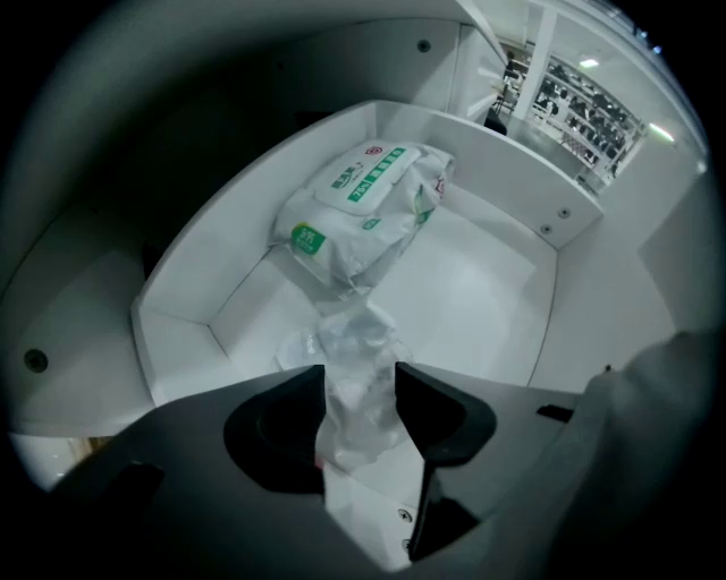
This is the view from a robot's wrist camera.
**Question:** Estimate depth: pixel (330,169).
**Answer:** 143 mm

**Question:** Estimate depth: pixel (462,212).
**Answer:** 165 mm

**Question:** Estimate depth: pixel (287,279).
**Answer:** 153 mm

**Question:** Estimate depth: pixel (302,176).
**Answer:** 144 mm

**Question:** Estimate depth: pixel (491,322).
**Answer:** 127 mm

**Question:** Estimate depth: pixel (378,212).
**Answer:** 115 mm

